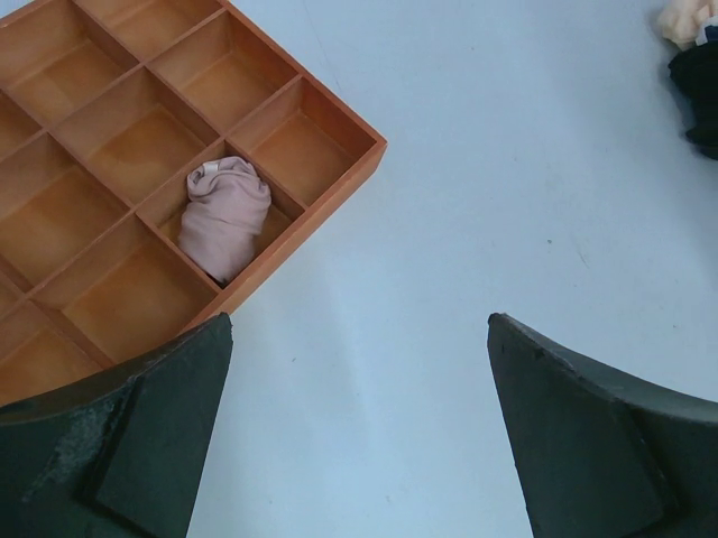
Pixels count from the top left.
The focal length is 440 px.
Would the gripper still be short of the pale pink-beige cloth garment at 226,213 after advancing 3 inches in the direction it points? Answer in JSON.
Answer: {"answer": true}
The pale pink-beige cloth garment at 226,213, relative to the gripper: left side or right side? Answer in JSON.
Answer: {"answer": "left"}
